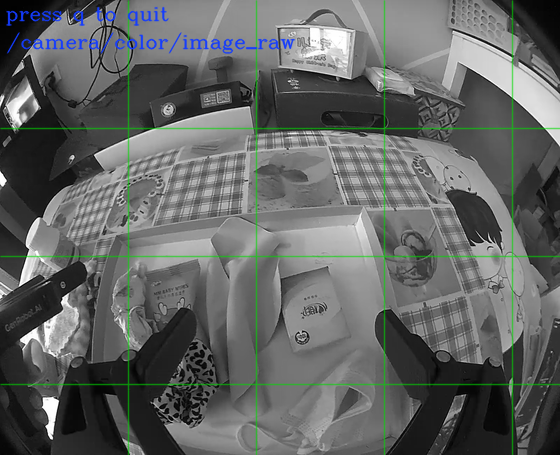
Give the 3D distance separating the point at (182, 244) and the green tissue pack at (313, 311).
6.4 in.
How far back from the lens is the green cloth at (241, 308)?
6.4 in.
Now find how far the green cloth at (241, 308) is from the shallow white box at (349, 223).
5.6 in.
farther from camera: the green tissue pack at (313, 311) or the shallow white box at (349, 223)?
The shallow white box.
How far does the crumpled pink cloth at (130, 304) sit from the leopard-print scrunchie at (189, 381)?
3.9 in.
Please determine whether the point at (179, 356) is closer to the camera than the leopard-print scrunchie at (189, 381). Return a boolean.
True
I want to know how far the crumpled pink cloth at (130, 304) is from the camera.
6.3 in.
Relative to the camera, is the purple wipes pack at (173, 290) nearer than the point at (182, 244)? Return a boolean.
True
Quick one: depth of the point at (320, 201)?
9.8 in.
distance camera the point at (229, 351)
5.9 in.
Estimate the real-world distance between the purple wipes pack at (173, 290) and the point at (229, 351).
3.0 in.
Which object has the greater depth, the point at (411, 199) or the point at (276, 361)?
The point at (411, 199).
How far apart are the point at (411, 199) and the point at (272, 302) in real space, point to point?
8.7 in.
